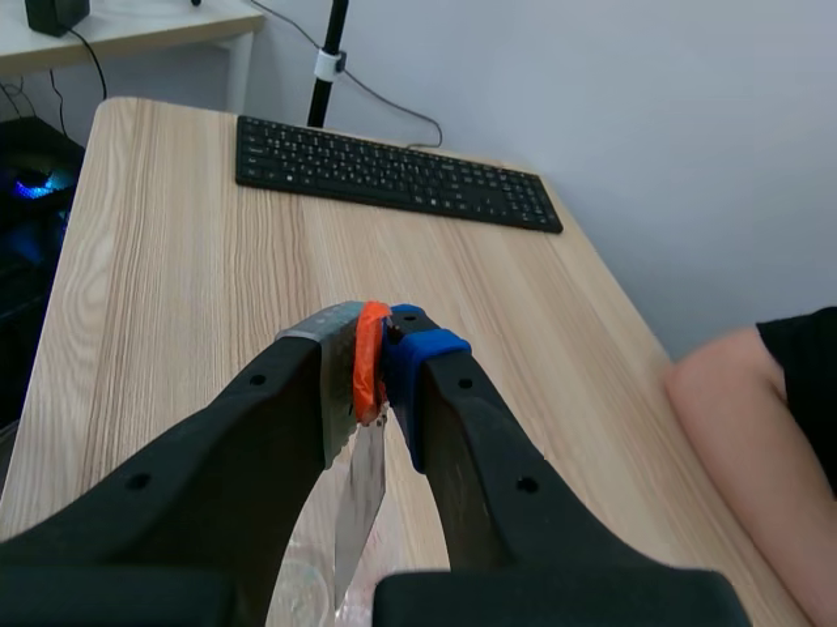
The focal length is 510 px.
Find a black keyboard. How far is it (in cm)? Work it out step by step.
Position in the image: (392, 170)
Edge pixels: (235, 150), (548, 197)
Size in pixels = sqrt((548 - 235)^2 + (197 - 150)^2) = 317 px
Actual size: about 40.9 cm
Depth = focal length * actual size / size in pixels = 510 * 40.9 / 317 = 65.8 cm
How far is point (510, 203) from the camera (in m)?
0.67
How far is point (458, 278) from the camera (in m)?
0.55
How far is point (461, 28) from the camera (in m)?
0.73
